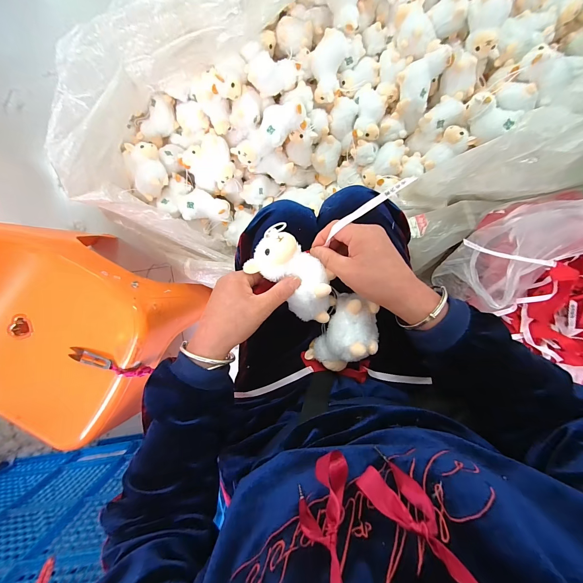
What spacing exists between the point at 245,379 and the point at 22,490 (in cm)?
73.1

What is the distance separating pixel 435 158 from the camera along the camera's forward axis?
2.026ft

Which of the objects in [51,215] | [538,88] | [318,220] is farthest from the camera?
[51,215]

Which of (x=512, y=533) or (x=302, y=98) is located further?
(x=302, y=98)

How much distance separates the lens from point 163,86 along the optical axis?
0.561 m

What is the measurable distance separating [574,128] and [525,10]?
1.240 ft

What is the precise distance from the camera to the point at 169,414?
0.982 feet

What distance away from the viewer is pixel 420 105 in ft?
2.002

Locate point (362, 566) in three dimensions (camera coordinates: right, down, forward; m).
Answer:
(0.048, 0.189, 0.188)

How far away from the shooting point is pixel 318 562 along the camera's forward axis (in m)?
0.190

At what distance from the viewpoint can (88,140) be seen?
49.3 centimetres

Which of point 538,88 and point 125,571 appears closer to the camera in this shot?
point 125,571

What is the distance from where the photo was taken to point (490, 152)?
460 mm

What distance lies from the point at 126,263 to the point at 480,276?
0.950m

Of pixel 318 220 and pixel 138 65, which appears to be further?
pixel 138 65

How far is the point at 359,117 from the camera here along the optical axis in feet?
2.123

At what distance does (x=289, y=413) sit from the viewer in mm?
380

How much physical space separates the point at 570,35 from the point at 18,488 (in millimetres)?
1702

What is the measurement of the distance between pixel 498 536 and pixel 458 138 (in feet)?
2.223

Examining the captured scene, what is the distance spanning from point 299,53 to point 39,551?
1109mm

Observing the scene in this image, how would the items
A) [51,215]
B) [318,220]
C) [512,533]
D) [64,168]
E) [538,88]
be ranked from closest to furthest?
[512,533] < [318,220] < [64,168] < [538,88] < [51,215]

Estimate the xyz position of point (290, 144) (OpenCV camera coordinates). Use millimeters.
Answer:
(-2, -361, 675)

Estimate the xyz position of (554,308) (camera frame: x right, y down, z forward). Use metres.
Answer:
(0.490, 0.031, 0.512)
